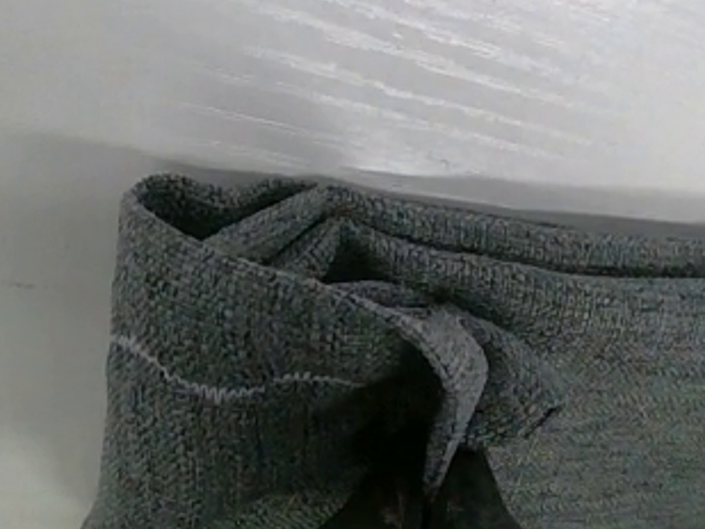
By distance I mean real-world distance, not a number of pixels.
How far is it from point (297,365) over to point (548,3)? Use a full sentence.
The actual distance between point (297,365) and point (548,3) is close to 6.8 centimeters.
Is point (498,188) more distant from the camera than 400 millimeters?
no
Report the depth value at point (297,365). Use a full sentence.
The camera is separated from point (297,365) by 12.3 centimeters.
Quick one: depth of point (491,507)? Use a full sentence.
In camera coordinates, point (491,507) has a depth of 10.4 centimeters.
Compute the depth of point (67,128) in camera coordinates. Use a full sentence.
The distance between the lens and point (67,128) is 12.8 centimeters.
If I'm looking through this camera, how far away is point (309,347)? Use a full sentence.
The estimated depth of point (309,347) from the camera is 12.1 centimeters.
